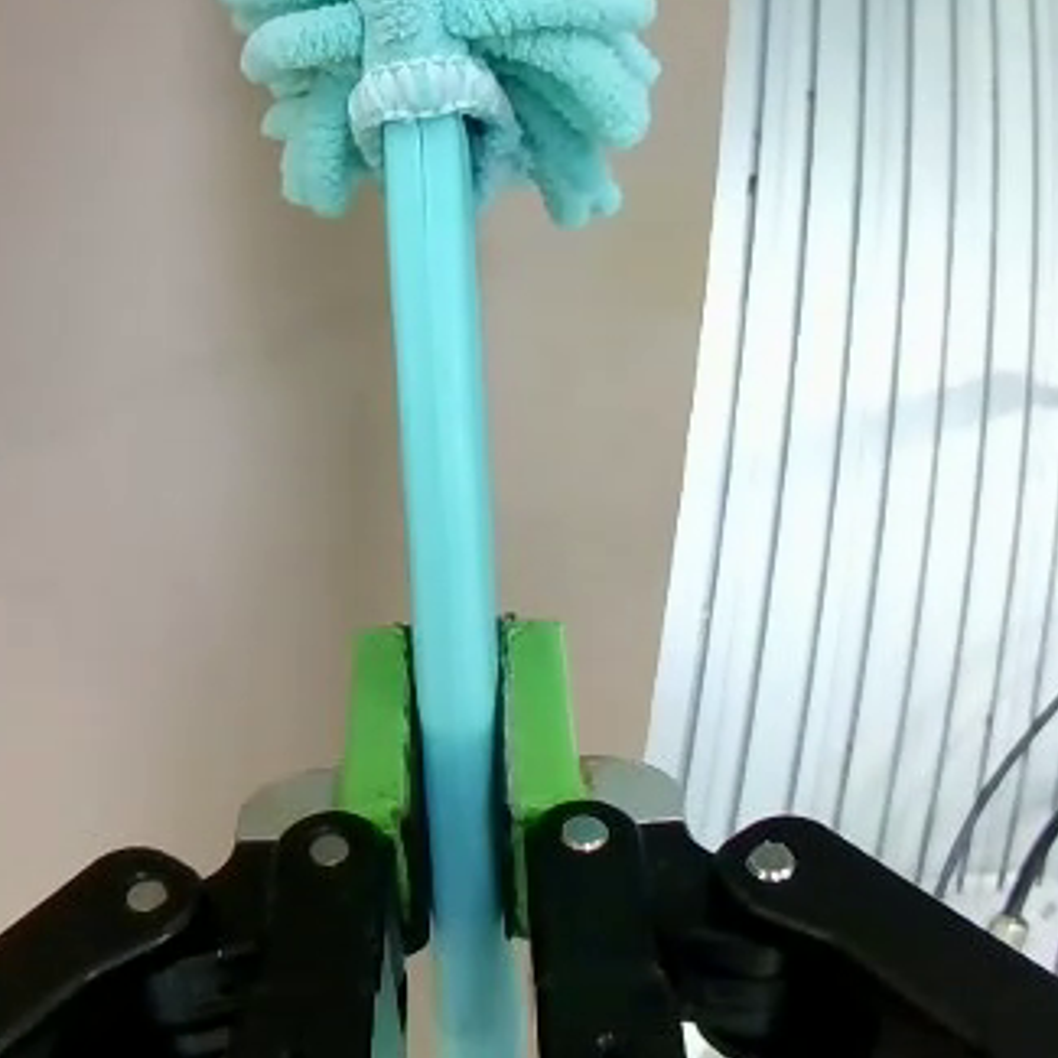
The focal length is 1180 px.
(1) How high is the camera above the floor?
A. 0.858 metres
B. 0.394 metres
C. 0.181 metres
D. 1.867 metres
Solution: B
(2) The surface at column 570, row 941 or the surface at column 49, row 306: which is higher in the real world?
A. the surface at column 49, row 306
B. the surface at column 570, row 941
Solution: B
